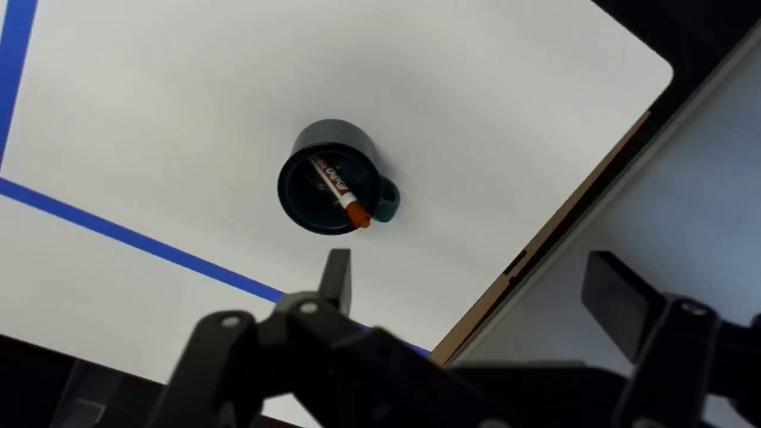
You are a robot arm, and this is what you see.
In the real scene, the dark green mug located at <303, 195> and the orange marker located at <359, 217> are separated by 7.4 cm, point to point.
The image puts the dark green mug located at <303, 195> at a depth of 46.5 cm.
